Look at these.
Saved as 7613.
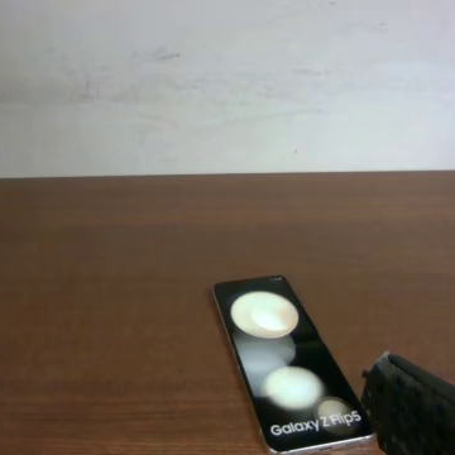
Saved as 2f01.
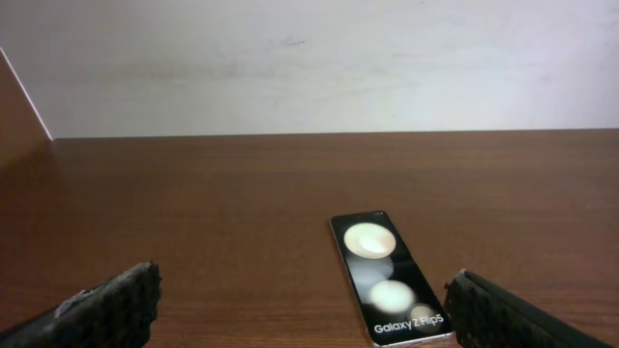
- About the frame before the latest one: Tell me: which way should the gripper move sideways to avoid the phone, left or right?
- left
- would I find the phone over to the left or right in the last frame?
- right
